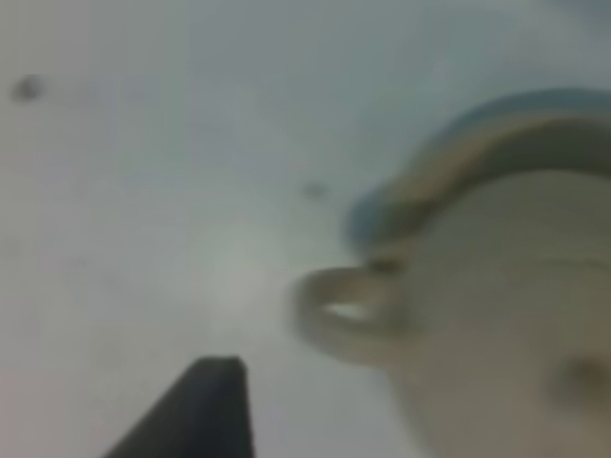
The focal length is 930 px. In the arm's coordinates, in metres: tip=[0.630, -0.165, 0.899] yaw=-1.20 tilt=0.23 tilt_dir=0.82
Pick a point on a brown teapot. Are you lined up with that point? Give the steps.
Brown teapot: pixel (573, 319)
Where the gripper would land: (452, 167)
Error right in the image ≈ 0.033 m
Error up in the image ≈ -0.036 m
Image right, in the arm's axes = (cos(yaw), sin(yaw)) = (cos(-1.20), sin(-1.20)) = (0.362, -0.932)
Image up, in the arm's axes = (-sin(yaw), cos(yaw)) = (0.932, 0.362)
Move = error right × image right + error up × image up = 0.033 × (0.362, -0.932) + (-0.036) × (0.932, 0.362) = (-0.022, -0.044) m
New position = tip + move = (0.630, -0.165) + (-0.022, -0.044) = (0.608, -0.209) m
Length of the move = √((-0.022)² + (-0.044)²) = 0.049 m
Lined up (within 0.02 m)? 0.049 ≥ 0.02, so no
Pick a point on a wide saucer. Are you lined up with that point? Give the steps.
Wide saucer: pixel (573, 147)
Where the gripper would land: (452, 167)
Error right in the image ≈ 0.034 m
Error up in the image ≈ 0.006 m
Image right, in the arm's axes = (cos(yaw), sin(yaw)) = (cos(-1.20), sin(-1.20)) = (0.362, -0.932)
Image up, in the arm's axes = (-sin(yaw), cos(yaw)) = (0.932, 0.362)
Move = error right × image right + error up × image up = 0.034 × (0.362, -0.932) + 0.006 × (0.932, 0.362) = (0.018, -0.030) m
New position = tip + move = (0.630, -0.165) + (0.018, -0.030) = (0.648, -0.195) m
Length of the move = √(0.018² + (-0.030)²) = 0.035 m
Lined up (within 0.02 m)? 0.035 ≥ 0.02, so no
